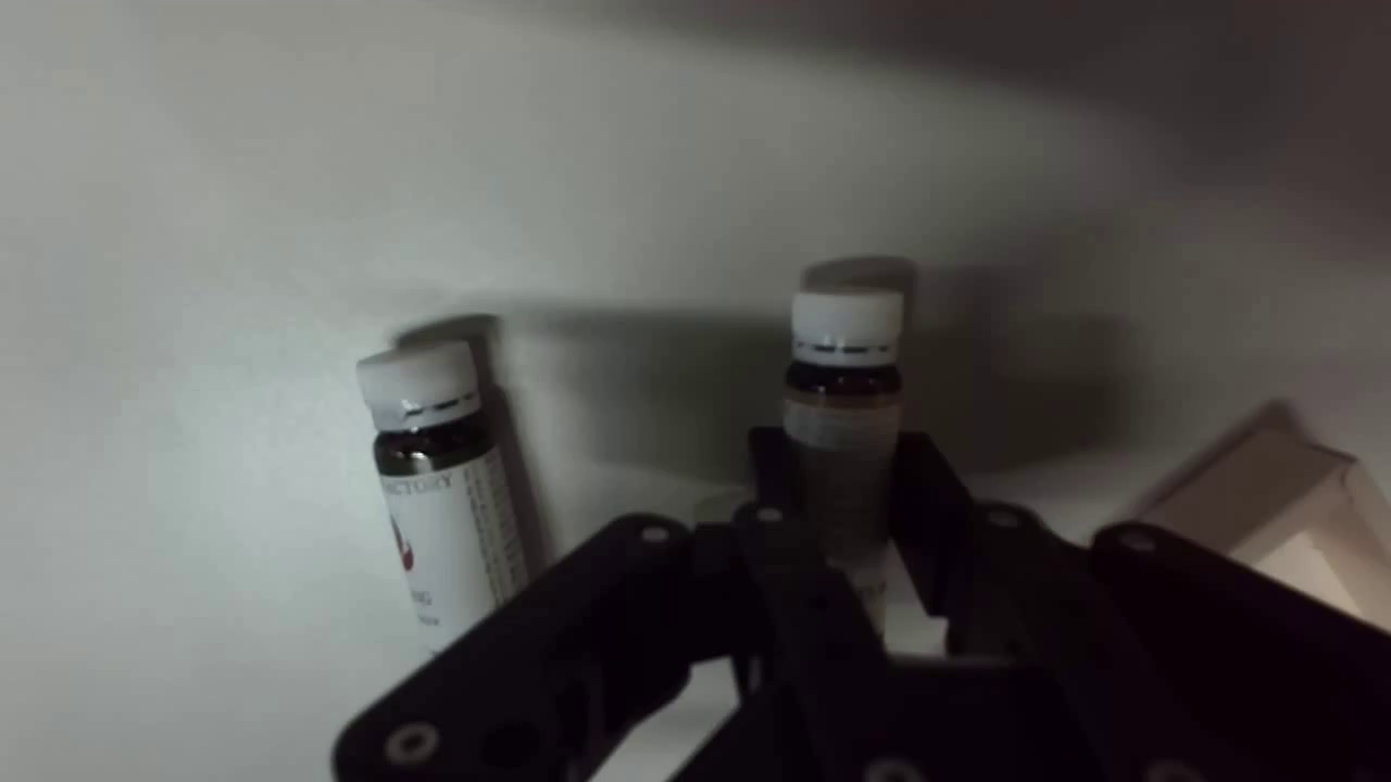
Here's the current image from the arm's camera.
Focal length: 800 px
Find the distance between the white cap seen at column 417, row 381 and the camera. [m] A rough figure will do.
It's 0.15 m away.

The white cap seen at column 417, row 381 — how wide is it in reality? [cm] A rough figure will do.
Approximately 2 cm.

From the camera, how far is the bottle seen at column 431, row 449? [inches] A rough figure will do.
The camera is 6 in from the bottle seen at column 431, row 449.

